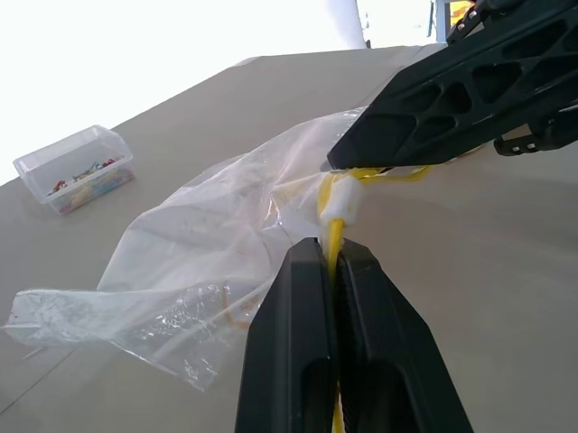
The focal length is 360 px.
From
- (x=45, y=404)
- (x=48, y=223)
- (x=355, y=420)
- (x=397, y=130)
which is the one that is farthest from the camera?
(x=48, y=223)

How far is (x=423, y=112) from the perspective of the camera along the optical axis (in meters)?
0.09

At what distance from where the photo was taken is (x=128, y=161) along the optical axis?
0.43 meters

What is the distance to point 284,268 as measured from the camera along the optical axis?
7.7cm

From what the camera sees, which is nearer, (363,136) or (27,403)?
(363,136)

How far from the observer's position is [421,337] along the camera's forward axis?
63 mm

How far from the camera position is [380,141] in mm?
93

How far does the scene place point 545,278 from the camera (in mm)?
173

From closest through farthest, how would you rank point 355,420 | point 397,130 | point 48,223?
1. point 355,420
2. point 397,130
3. point 48,223

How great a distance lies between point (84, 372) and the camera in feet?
0.67

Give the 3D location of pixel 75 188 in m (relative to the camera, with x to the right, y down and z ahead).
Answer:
(-0.239, -0.035, 0.398)

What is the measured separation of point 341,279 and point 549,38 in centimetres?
6.7

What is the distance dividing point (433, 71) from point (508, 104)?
0.060 ft

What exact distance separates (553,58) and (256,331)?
84 millimetres

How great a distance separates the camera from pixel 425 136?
0.09 metres

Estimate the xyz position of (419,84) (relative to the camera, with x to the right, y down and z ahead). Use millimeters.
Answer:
(31, -32, 84)

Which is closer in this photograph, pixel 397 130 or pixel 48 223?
pixel 397 130

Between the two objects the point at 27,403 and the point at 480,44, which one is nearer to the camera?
the point at 480,44

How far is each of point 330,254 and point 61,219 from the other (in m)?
0.39

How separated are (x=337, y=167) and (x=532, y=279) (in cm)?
13.5

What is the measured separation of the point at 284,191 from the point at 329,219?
0.167 ft

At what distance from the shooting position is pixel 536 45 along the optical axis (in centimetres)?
7.6

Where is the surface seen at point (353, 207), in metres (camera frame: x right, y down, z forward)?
(0.016, -0.003, 0.088)
